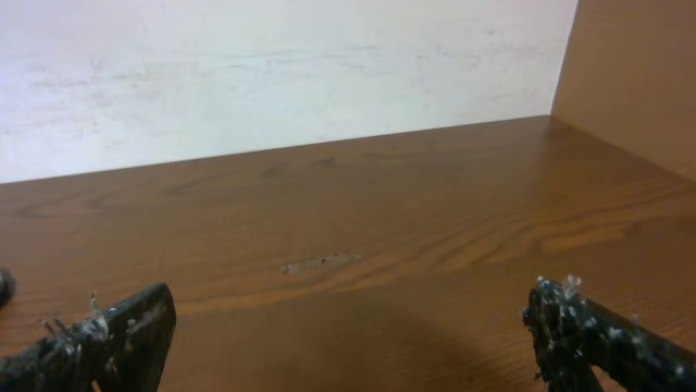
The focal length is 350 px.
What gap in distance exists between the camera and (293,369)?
0.262 metres

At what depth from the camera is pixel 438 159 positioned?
1.781 ft

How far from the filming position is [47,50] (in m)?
0.470

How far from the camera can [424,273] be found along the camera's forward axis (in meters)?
0.338

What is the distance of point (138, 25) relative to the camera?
0.478 metres

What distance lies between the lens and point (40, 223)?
44.5 centimetres

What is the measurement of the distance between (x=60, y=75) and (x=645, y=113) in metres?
0.842

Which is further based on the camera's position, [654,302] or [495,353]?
[654,302]

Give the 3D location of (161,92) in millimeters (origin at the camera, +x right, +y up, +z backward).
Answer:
(-274, 153, -523)

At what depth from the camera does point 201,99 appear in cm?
54.0

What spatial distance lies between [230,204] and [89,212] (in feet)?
0.611

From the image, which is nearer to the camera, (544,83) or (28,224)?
(28,224)

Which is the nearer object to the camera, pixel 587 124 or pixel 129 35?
pixel 129 35

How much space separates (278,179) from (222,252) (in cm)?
16.2

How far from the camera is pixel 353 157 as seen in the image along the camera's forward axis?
1.851 feet

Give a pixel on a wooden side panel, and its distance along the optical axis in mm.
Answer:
[643, 77], 512 mm

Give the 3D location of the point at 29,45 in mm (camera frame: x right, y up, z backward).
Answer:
(-417, 198, -464)

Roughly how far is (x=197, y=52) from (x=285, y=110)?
0.151m
